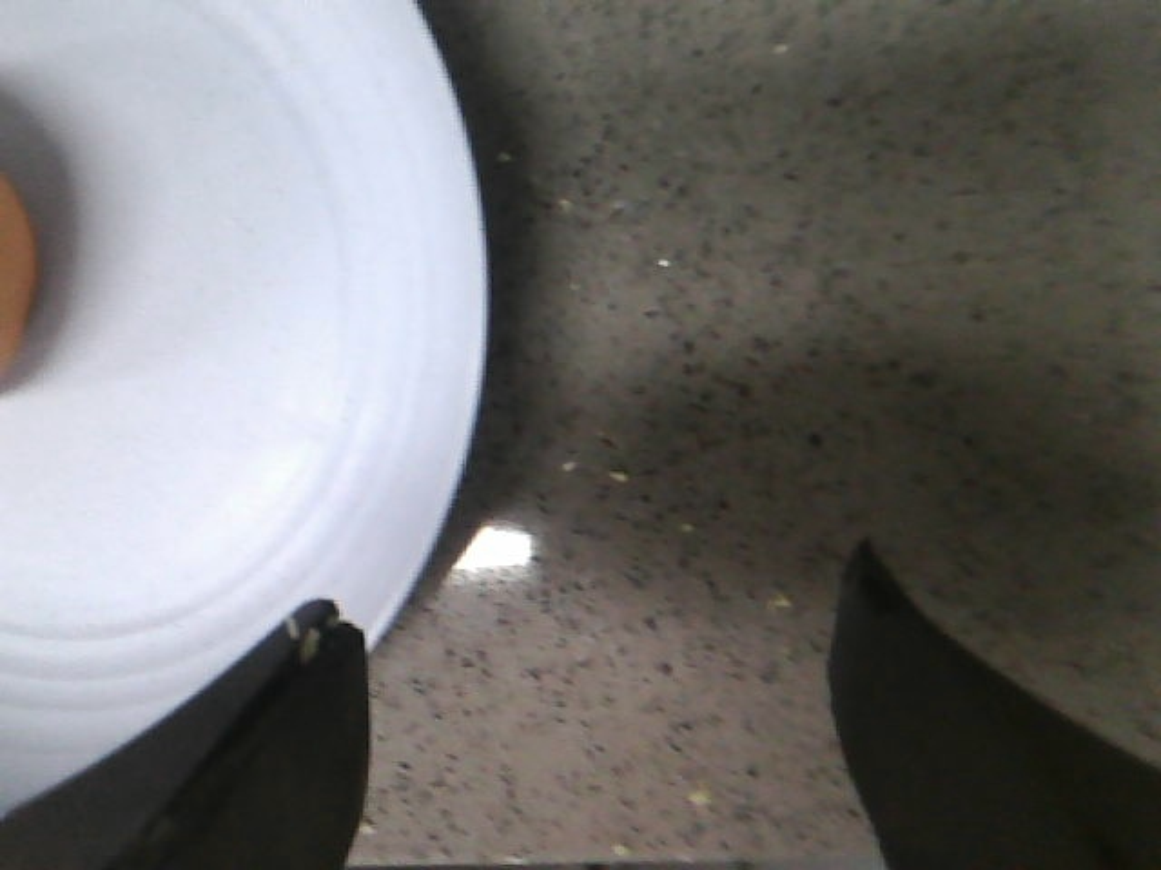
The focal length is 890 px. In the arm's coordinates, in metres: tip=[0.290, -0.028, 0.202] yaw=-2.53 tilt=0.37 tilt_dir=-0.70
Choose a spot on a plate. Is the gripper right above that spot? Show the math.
Plate: pixel (240, 394)
Going straight down, the gripper lands at: (632, 558)
Error right in the image: about -0.088 m
Error up in the image: about 0.038 m
Image right, in the arm's axes = (cos(yaw), sin(yaw)) = (cos(-2.53), sin(-2.53)) = (-0.819, -0.574)
Image up, in the arm's axes = (-sin(yaw), cos(yaw)) = (0.574, -0.819)
Move = error right * image right + error up * image up = -0.088 * (-0.819, -0.574) + 0.038 * (0.574, -0.819) = (0.094, 0.019) m
Target = tip + move = (0.290, -0.028) + (0.094, 0.019) = (0.384, -0.009) m
Length of the move = sqrt(0.094^2 + 0.019^2) = 0.096 m
Lined up (within 0.02 m)? 0.096 >= 0.02, so no
